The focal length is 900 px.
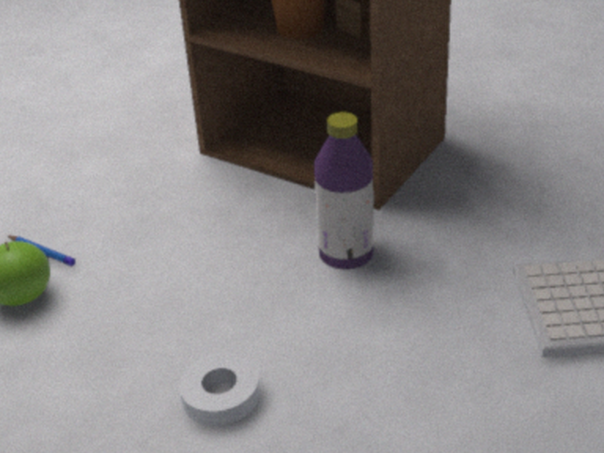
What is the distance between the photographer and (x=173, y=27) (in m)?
1.514

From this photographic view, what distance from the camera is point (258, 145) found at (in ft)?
3.900

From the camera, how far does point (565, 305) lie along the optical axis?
35.37 inches

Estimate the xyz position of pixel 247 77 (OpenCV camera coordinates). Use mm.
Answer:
(-72, -200, 1220)

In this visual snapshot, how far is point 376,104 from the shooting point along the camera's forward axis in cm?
98.9

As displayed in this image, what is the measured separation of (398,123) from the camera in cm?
105.0

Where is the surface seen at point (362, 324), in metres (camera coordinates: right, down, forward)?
(0.062, 0.100, 0.922)

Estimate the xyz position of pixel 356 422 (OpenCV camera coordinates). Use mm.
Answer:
(50, 176, 822)

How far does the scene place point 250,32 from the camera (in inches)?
42.83

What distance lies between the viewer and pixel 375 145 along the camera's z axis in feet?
3.356

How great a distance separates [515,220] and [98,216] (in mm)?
491

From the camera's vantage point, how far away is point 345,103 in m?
1.261

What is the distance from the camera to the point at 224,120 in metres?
1.203
